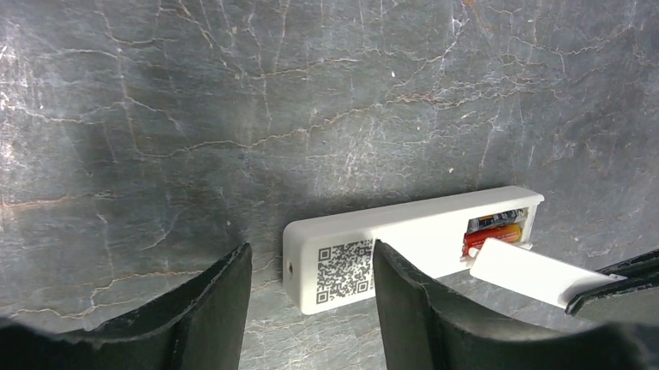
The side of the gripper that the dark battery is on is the right.
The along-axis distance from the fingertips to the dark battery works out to 3.9 cm.
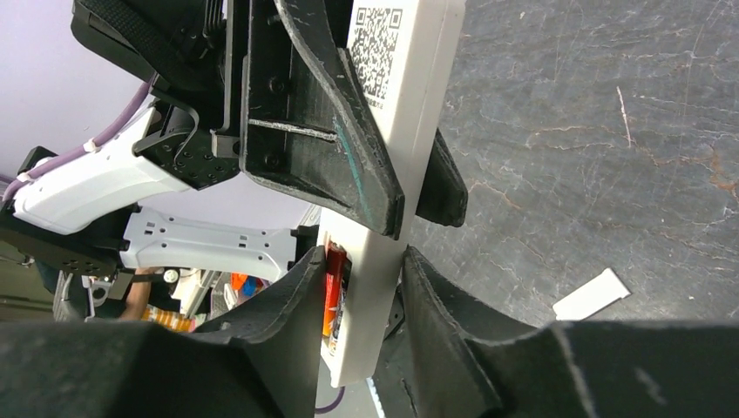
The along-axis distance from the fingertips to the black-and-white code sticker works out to 3.3 cm.
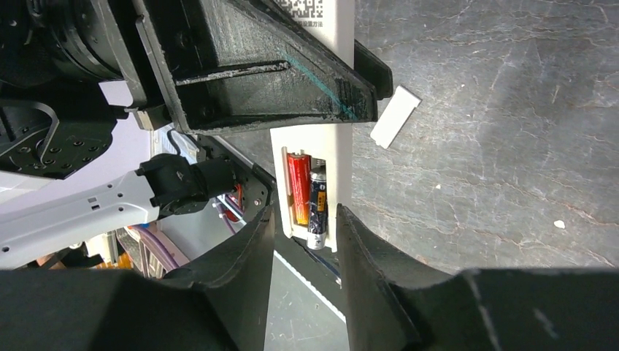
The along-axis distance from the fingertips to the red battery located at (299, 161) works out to 1.9 cm.
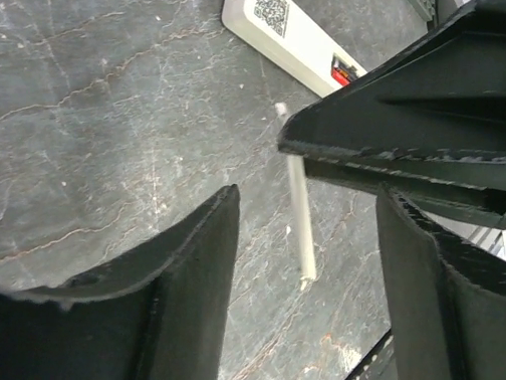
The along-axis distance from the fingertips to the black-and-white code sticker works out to 14.7 cm.
